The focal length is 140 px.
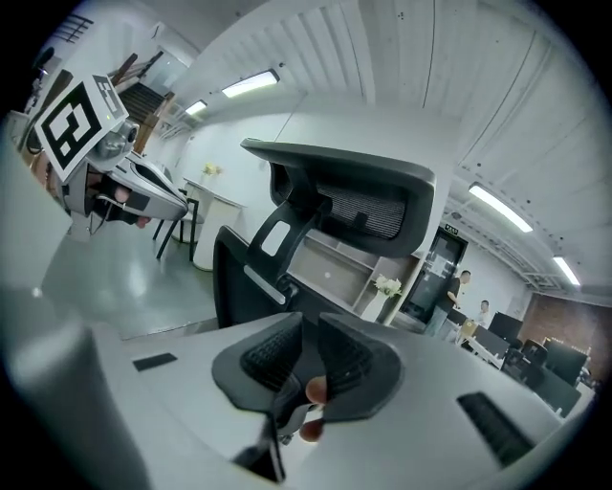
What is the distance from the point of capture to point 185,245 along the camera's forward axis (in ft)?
4.674

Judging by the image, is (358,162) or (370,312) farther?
(370,312)

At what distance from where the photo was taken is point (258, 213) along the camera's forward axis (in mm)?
1520

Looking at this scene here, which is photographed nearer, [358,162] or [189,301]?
[358,162]

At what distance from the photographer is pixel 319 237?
120.5 centimetres

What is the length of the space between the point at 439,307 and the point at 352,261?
3888mm

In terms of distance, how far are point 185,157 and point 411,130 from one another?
15.887 feet

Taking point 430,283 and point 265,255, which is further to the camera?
point 430,283

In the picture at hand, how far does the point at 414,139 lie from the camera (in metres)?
1.011

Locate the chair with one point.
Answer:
(344,190)

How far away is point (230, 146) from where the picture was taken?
1.952 metres

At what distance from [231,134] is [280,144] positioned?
2961mm

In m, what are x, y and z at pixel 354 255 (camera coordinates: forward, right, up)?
(1.070, 0.339, -0.081)

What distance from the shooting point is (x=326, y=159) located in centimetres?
11.4

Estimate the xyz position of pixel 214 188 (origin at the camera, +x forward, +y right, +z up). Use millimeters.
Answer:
(1466, -1121, 666)

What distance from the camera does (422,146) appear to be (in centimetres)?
98.3

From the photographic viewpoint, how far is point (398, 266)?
93.9 centimetres

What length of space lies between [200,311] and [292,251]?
121.0 cm
